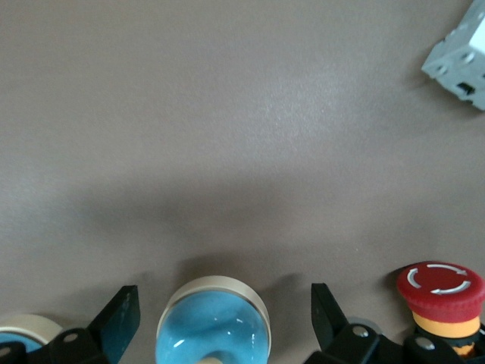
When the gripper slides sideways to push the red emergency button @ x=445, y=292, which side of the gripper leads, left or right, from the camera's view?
right
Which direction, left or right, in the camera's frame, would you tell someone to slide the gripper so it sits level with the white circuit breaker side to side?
right
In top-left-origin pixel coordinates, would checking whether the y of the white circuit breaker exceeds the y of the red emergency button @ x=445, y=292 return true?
no
